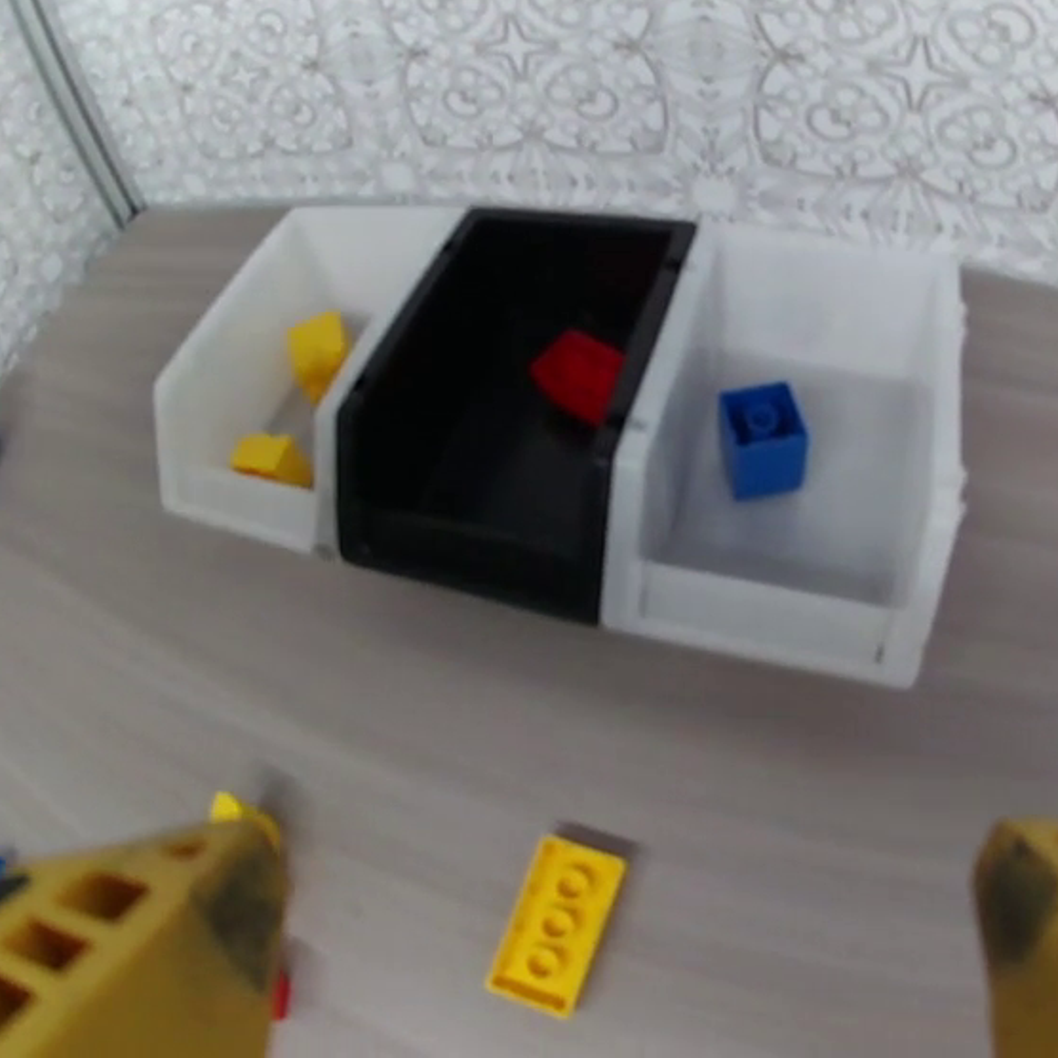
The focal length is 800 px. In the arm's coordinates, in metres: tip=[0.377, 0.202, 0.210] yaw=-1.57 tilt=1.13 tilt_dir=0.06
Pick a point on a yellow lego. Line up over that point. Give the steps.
Yellow lego: pixel (558, 923)
Where the gripper would land: (717, 956)
Error right in the picture ≈ -0.056 m
Error up in the picture ≈ 0.013 m
Picture right, in the arm's axes = (cos(yaw), sin(yaw)) = (cos(-1.57), sin(-1.57)) = (0.001, -1.000)
Picture up, in the arm's axes = (-sin(yaw), cos(yaw)) = (1.000, 0.001)
Move = error right · picture right + error up · picture up = -0.056 · (0.001, -1.000) + 0.013 · (1.000, 0.001) = (0.013, 0.056) m
Goal = tip + move = (0.377, 0.202) + (0.013, 0.056) = (0.390, 0.258) m
Length of the move = √(0.013² + 0.056²) = 0.057 m
Already lined up (within 0.02 m)? 0.057 ≥ 0.02, so no
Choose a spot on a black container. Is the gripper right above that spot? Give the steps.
Black container: pixel (472, 489)
Where the gripper would land: (717, 956)
Error right in the picture ≈ -0.104 m
Error up in the picture ≈ 0.210 m
Picture right, in the arm's axes = (cos(yaw), sin(yaw)) = (cos(-1.57), sin(-1.57)) = (0.001, -1.000)
Picture up, in the arm's axes = (-sin(yaw), cos(yaw)) = (1.000, 0.001)
Move = error right · picture right + error up · picture up = -0.104 · (0.001, -1.000) + 0.210 · (1.000, 0.001) = (0.210, 0.104) m
Goal = tip + move = (0.377, 0.202) + (0.210, 0.104) = (0.587, 0.306) m
Length of the move = √(0.210² + 0.104²) = 0.234 m
Lined up (within 0.02 m)? 0.234 ≥ 0.02, so no
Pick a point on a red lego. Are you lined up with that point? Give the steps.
Red lego: pixel (579, 368)
Where the gripper would land: (717, 956)
Error right in the picture ≈ -0.051 m
Error up in the picture ≈ 0.262 m
Picture right, in the arm's axes = (cos(yaw), sin(yaw)) = (cos(-1.57), sin(-1.57)) = (0.001, -1.000)
Picture up, in the arm's axes = (-sin(yaw), cos(yaw)) = (1.000, 0.001)
Move = error right · picture right + error up · picture up = -0.051 · (0.001, -1.000) + 0.262 · (1.000, 0.001) = (0.262, 0.051) m
Goal = tip + move = (0.377, 0.202) + (0.262, 0.051) = (0.639, 0.253) m
Length of the move = √(0.262² + 0.051²) = 0.267 m
Lined up (within 0.02 m)? 0.267 ≥ 0.02, so no
